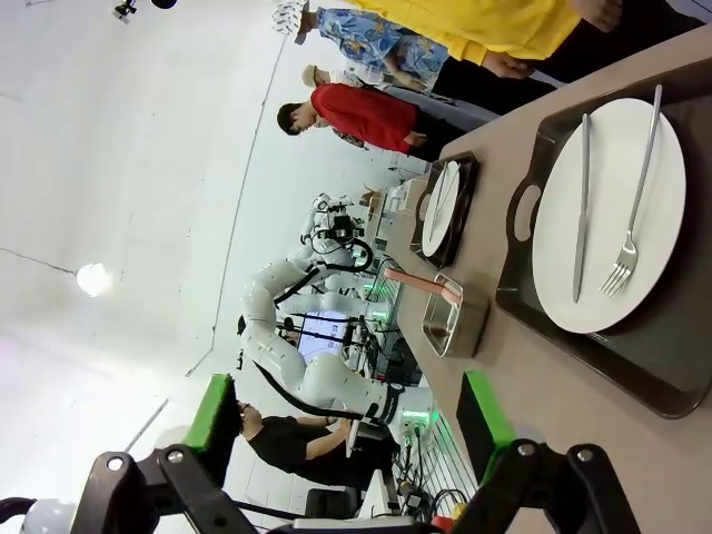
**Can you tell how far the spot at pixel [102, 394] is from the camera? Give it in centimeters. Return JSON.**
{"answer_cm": 321.2}

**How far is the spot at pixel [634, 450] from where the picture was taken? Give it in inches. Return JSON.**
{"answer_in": 10.5}

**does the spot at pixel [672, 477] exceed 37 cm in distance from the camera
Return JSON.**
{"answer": false}

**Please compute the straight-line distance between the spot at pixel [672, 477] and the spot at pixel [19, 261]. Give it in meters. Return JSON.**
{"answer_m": 5.378}

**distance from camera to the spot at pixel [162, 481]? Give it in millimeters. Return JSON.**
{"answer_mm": 87}

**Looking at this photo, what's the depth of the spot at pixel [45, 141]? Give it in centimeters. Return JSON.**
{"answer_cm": 340.3}

